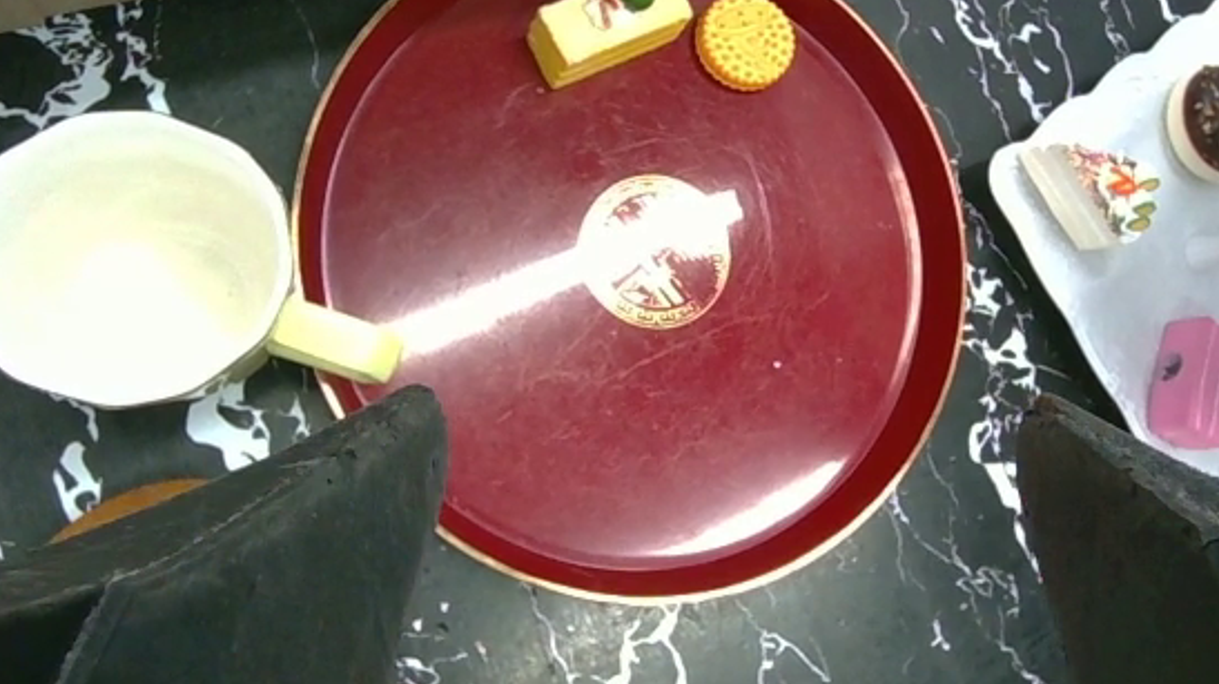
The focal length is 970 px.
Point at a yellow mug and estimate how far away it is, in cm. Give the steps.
Location: (119, 246)
Opposite edges: (157, 114), (184, 398)
Span in the image = sqrt((184 - 157)^2 + (398 - 114)^2) = 285 px
Real span ≈ 8.1 cm
Depth = focal length * real span / span in the image = 970 * 8.1 / 285 = 27.6 cm
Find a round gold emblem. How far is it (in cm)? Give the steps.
Location: (651, 243)
Opposite edges: (581, 237), (727, 266)
Span in the image = sqrt((727 - 581)^2 + (266 - 237)^2) = 149 px
Real span ≈ 6.9 cm
Depth = focal length * real span / span in the image = 970 * 6.9 / 149 = 44.9 cm
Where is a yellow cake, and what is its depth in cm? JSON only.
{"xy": [591, 32], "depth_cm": 40.5}
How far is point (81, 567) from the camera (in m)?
0.078
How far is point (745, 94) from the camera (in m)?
0.465
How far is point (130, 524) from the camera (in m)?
0.091
